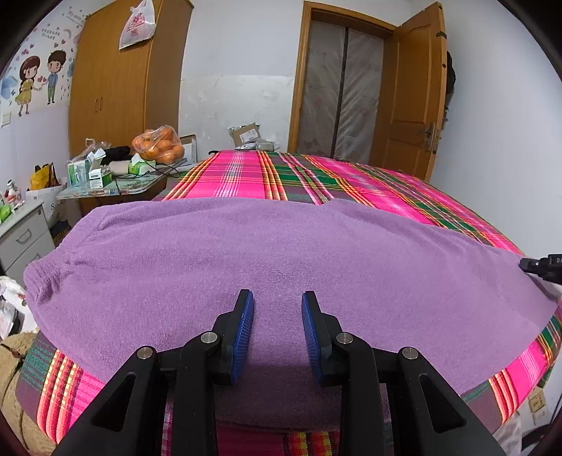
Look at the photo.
<question>Which one is more in the foreground, pixel (180, 156) or pixel (371, 156)? Format: JSON</question>
<answer>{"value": "pixel (180, 156)"}</answer>
<question>Judging from the image, how far is pixel (180, 156) from the plaid bed at (369, 182) (inches)? Round it. Format: JSON</question>
<answer>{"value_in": 40}</answer>
<question>If I'm looking through this camera, how far away is the plaid bed at (369, 182) (inches)? Round it. Format: JSON</question>
<answer>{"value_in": 18}</answer>
<question>What's the depth of pixel (99, 172) in this frame (inches)? Round it. Format: JSON</question>
<answer>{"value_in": 25}</answer>
<question>which one is more distant pixel (226, 329) or pixel (226, 71)
Format: JSON</question>
<answer>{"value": "pixel (226, 71)"}</answer>
<question>Does the camera see pixel (244, 84) at a greater distance than pixel (189, 266)? Format: JSON</question>
<answer>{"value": true}</answer>
